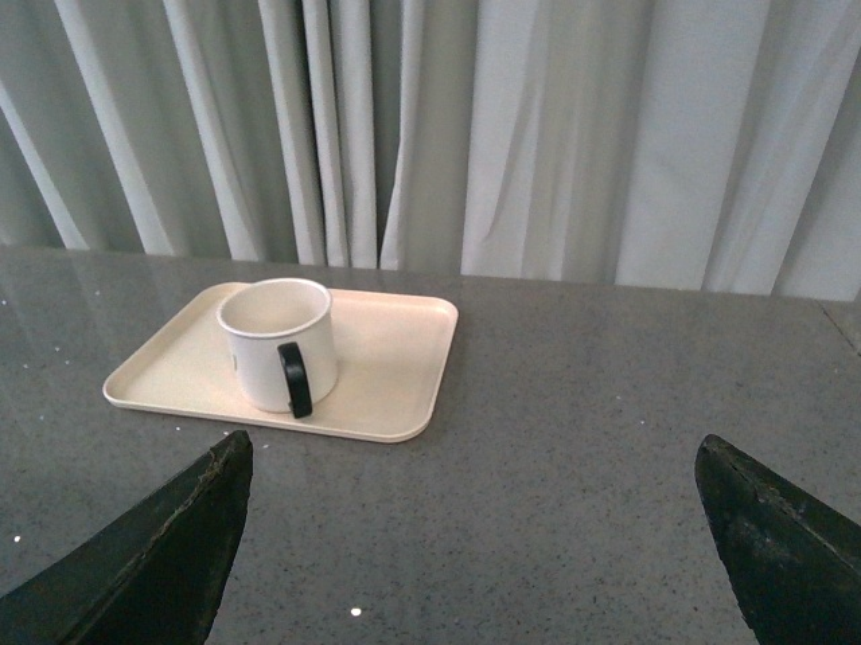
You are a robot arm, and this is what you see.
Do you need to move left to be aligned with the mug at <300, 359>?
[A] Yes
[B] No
A
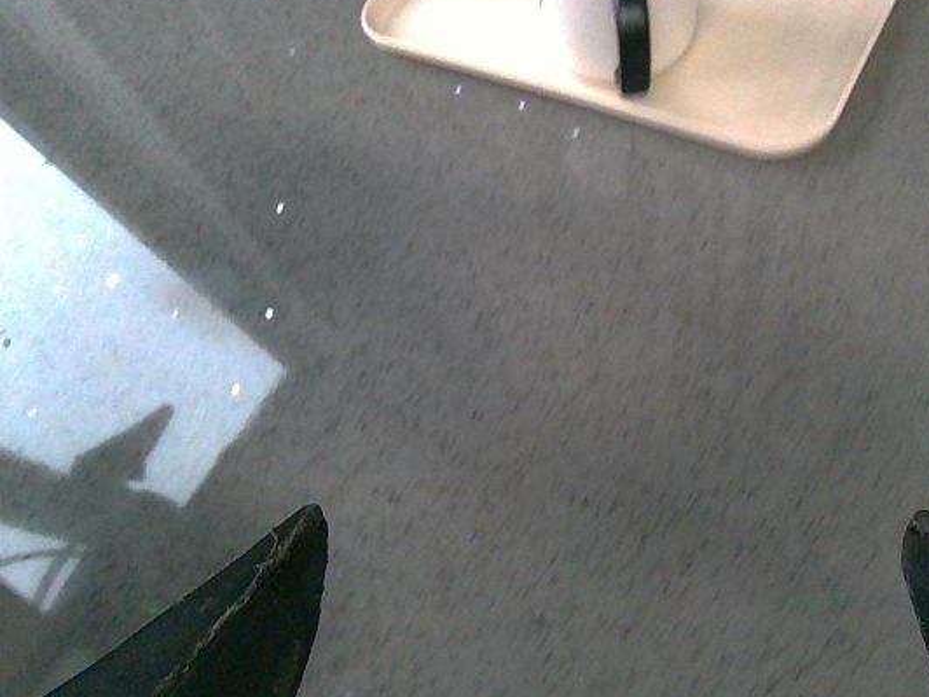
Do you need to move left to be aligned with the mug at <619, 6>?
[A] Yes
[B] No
B
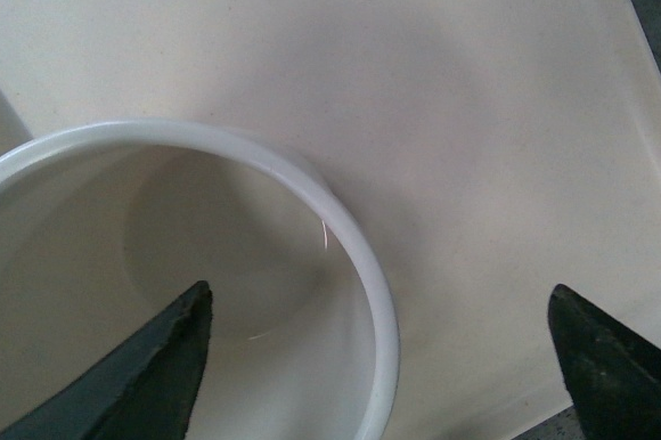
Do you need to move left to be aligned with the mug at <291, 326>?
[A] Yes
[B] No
A
